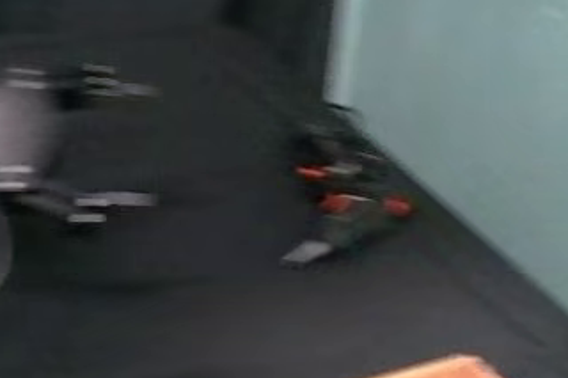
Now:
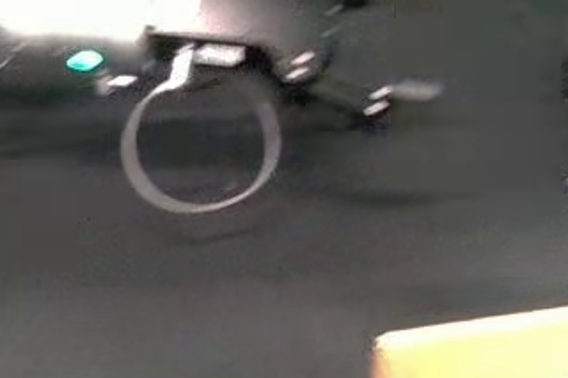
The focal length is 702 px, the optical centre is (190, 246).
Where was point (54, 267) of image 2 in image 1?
out of view
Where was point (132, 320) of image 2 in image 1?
out of view
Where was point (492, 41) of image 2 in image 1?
[230, 117]
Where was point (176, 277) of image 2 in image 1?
out of view
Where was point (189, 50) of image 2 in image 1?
out of view
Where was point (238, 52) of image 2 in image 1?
out of view
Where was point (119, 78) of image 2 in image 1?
out of view
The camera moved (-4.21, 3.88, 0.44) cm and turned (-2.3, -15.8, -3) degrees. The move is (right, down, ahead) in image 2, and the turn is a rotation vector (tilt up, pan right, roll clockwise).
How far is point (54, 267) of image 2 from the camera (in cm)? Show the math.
Same point in image 1: out of view, so can't triangulate
Depth by eye ≈ 39.9 cm
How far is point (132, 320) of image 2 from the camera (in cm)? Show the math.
Same point in image 1: out of view, so can't triangulate
Depth by eye ≈ 36.4 cm
